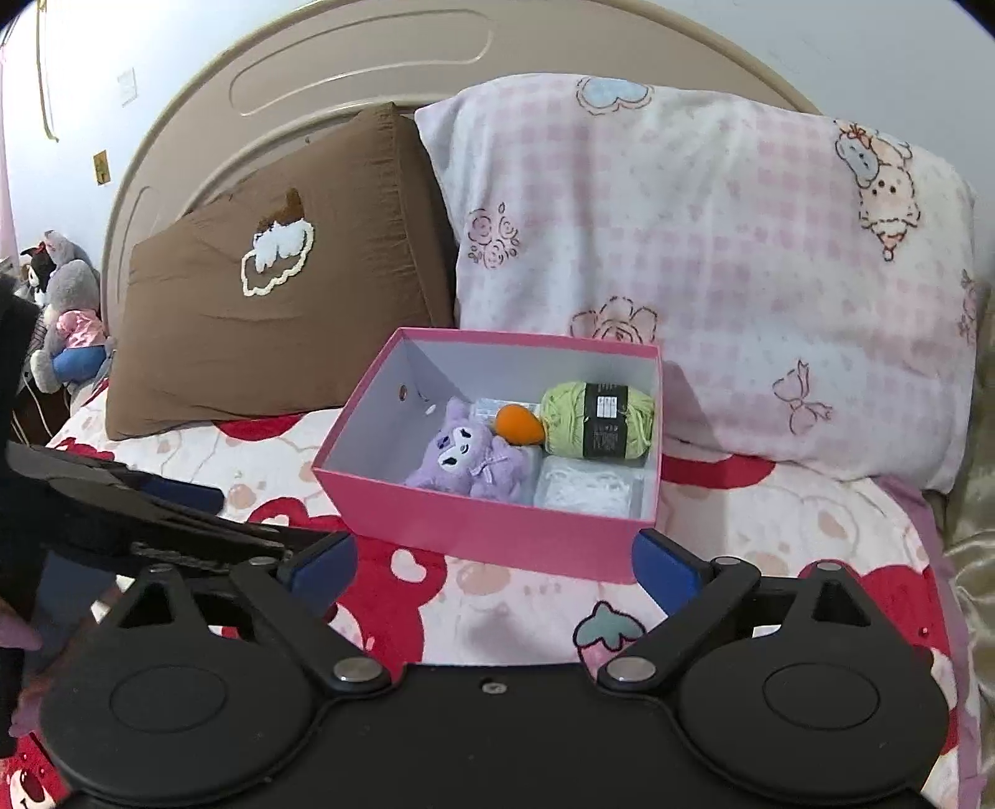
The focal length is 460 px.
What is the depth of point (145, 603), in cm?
6.7
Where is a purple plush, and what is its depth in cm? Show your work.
Location: (467, 459)
Edges: (431, 441), (520, 489)
Span in the image = sqrt((520 - 431)^2 + (489 - 441)^2) = 101 px
True span: about 9.7 cm
Distance = focal length * true span / span in the image = 460 * 9.7 / 101 = 44.2 cm
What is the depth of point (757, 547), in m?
0.377
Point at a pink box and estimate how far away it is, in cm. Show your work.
Location: (381, 434)
Edges: (476, 561), (502, 333)
Span in the image = sqrt((502 - 476)^2 + (561 - 333)^2) = 229 px
True span: about 23.0 cm
Distance = focal length * true span / span in the image = 460 * 23.0 / 229 = 46.2 cm
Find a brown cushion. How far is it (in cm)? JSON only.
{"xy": [209, 343], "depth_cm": 55.2}
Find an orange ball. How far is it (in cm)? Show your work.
Location: (516, 425)
Edges: (494, 424), (541, 424)
Span in the image = 541 - 494 = 47 px
True span: about 4.7 cm
Distance = focal length * true span / span in the image = 460 * 4.7 / 47 = 46.0 cm
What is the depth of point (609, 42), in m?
0.358
